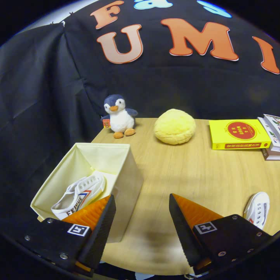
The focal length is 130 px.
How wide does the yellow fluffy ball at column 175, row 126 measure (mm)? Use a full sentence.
The estimated width of the yellow fluffy ball at column 175, row 126 is 155 mm.
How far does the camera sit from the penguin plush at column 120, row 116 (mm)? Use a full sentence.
From the lens, the penguin plush at column 120, row 116 is about 559 mm away.
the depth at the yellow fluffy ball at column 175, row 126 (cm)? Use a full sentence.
In this image, the depth of the yellow fluffy ball at column 175, row 126 is roughly 43.8 cm.
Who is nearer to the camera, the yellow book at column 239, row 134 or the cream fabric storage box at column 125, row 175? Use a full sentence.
Between the yellow book at column 239, row 134 and the cream fabric storage box at column 125, row 175, the one closer to the camera is the cream fabric storage box.
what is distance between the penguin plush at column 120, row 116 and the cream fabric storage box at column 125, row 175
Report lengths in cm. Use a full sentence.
The segment joining the penguin plush at column 120, row 116 and the cream fabric storage box at column 125, row 175 has a length of 37.5 cm.
